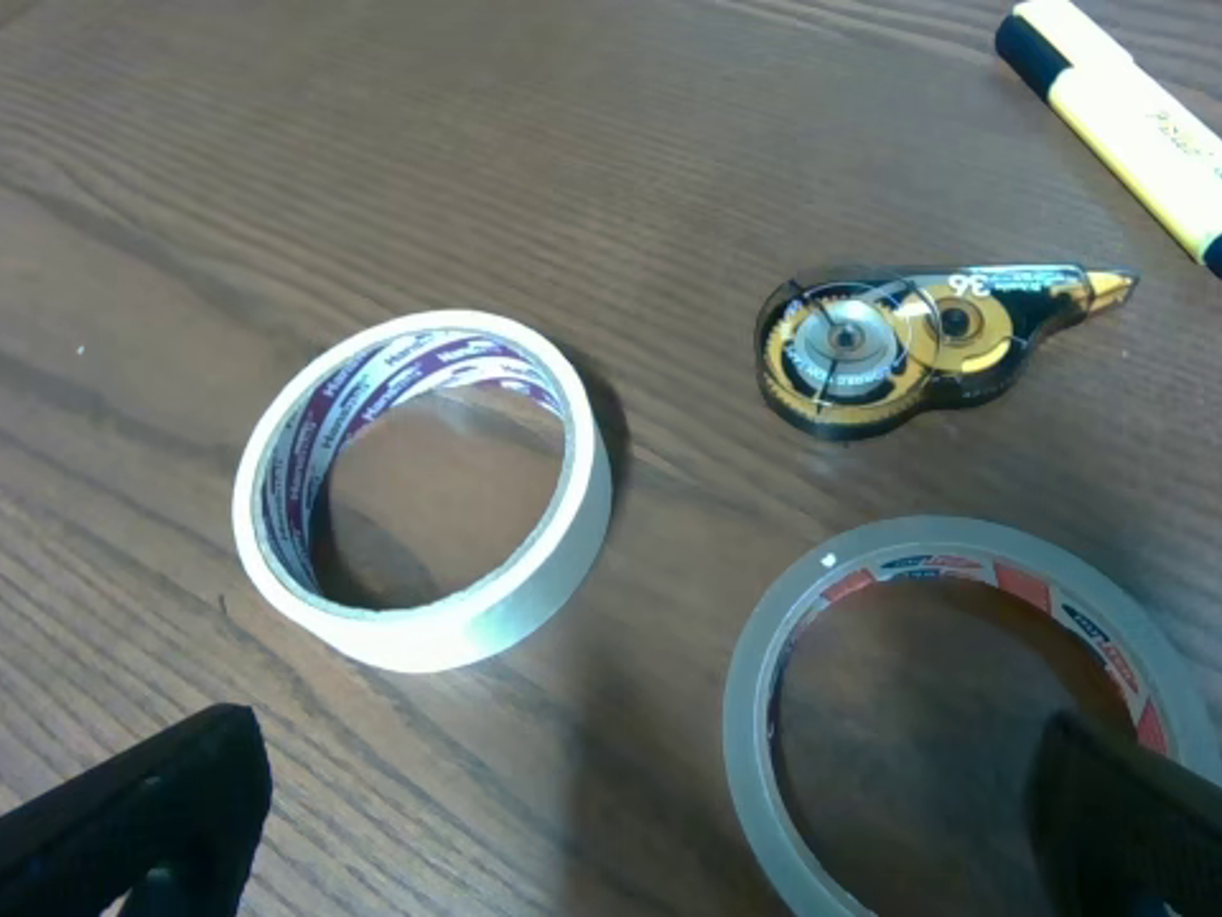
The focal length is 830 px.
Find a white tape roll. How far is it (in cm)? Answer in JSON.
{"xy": [426, 352], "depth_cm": 22.7}
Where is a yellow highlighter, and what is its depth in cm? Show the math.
Location: (1207, 194)
Edges: (1116, 173), (1180, 103)
Apparent span = sqrt((1180 - 1116)^2 + (173 - 103)^2) = 95 px
Physical span ≈ 2.7 cm
Depth = focal length * physical span / apparent span = 830 * 2.7 / 95 = 23.6 cm
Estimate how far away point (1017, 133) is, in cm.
25.6
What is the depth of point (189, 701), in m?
0.20
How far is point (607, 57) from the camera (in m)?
0.31
